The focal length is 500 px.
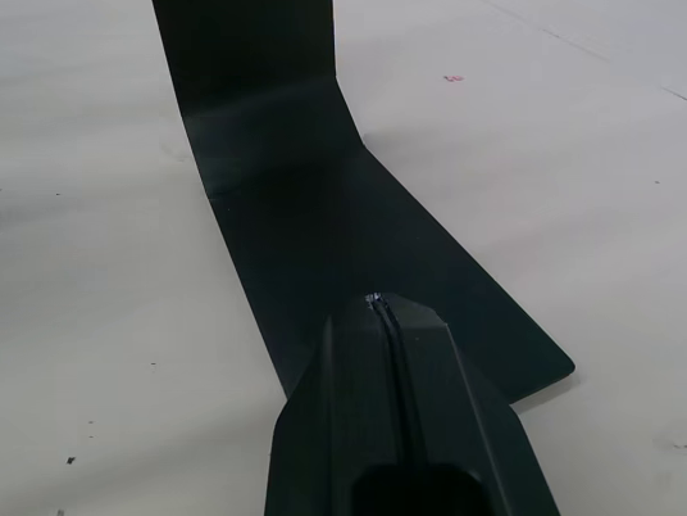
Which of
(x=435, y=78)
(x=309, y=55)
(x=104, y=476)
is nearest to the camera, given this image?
(x=104, y=476)

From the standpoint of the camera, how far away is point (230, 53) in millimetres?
141

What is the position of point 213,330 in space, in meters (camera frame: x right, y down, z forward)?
(-0.031, 0.018, 0.122)

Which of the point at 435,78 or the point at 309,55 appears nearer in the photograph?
the point at 309,55

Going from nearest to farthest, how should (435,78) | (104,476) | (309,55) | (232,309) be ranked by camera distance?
(104,476) → (232,309) → (309,55) → (435,78)

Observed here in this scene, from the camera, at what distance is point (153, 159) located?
176mm

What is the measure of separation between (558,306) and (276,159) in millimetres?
90

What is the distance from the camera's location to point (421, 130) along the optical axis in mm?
183

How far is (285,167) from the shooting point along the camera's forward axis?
0.158 meters

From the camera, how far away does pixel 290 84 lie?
155mm

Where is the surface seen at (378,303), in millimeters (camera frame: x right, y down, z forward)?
(6, 8, 87)

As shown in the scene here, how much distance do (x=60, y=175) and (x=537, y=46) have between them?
8.05 inches

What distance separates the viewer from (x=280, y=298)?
0.123 metres

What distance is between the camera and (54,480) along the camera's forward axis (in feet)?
0.317

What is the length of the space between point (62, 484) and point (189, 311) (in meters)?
0.046

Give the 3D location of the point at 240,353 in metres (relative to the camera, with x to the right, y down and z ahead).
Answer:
(-0.024, 0.022, 0.116)

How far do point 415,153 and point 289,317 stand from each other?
0.083 m

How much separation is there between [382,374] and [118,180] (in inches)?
5.34

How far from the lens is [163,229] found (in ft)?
0.494

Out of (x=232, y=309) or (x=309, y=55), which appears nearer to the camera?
(x=232, y=309)

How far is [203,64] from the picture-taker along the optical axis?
0.140 m

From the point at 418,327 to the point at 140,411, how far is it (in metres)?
0.067

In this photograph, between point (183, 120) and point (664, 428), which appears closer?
point (664, 428)
